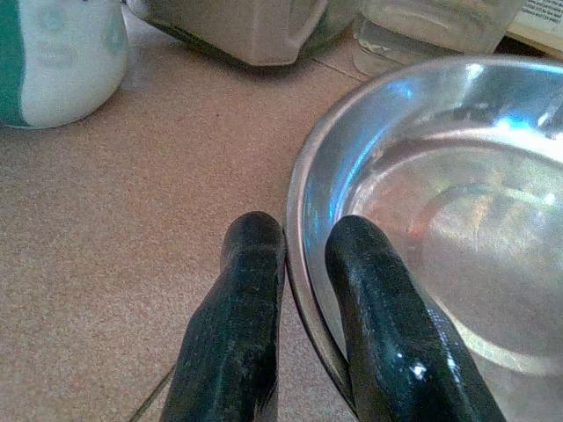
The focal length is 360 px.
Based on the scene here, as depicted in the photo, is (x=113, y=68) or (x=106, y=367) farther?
(x=113, y=68)

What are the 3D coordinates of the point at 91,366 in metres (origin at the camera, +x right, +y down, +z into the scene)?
(-0.057, 0.046, 0.103)

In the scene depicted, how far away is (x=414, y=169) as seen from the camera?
161mm

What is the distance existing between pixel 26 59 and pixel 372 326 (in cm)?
13.9

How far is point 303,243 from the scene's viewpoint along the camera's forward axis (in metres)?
0.102

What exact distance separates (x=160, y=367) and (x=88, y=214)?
0.066 metres

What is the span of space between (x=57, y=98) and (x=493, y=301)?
183mm

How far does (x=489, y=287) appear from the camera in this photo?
13.2 centimetres

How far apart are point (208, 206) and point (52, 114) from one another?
0.243 feet

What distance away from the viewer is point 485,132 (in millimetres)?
169

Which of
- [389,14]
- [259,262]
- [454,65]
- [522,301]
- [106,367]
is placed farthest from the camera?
[389,14]

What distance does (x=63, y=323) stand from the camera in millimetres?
109

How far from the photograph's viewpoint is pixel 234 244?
0.085 m

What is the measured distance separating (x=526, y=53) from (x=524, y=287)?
19.0 cm

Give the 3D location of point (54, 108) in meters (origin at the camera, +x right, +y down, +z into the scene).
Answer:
(-0.093, -0.041, 0.141)

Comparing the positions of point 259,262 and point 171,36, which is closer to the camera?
point 259,262

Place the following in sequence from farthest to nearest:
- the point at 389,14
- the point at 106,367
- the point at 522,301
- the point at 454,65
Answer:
the point at 389,14, the point at 454,65, the point at 522,301, the point at 106,367

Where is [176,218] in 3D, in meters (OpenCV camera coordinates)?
(-0.042, 0.003, 0.138)

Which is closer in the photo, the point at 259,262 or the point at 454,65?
the point at 259,262

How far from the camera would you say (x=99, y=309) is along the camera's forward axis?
0.113 metres

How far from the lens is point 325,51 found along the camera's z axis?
0.225 metres

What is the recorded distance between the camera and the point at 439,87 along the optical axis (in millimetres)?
158

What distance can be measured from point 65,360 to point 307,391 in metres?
0.072
